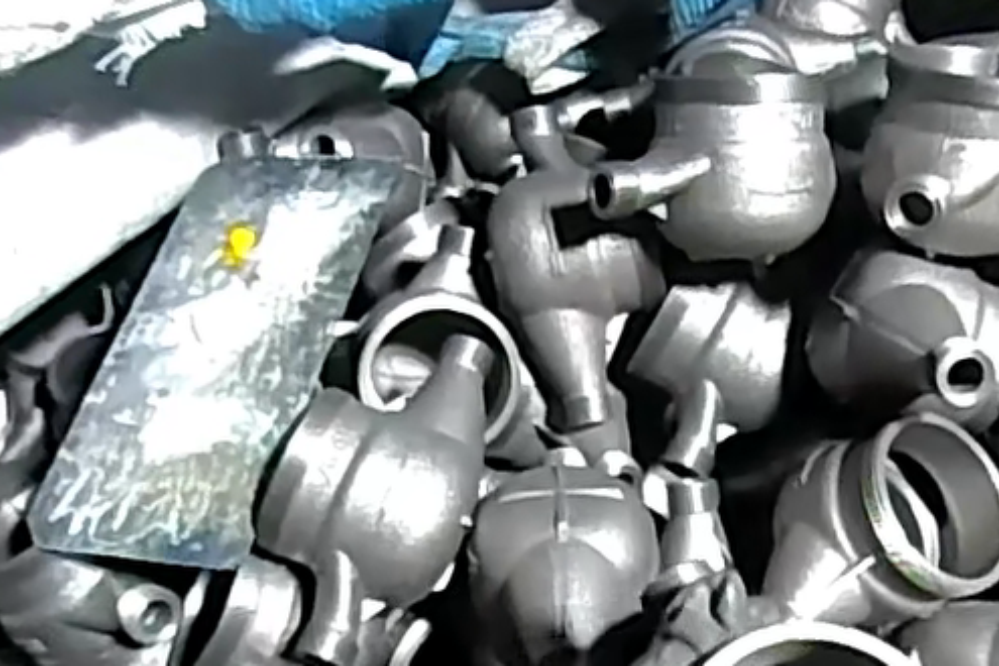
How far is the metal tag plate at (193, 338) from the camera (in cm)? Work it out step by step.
Edge pixels: (288, 157), (125, 558)
Actual span ≈ 21.5 cm
Apparent span = √((288 - 125)² + (558 - 157)²) = 433 px
Focal length ≈ 1190 px
Distance from the camera = focal length × actual span / apparent span = 1190 × 21.5 / 433 = 59.1 cm
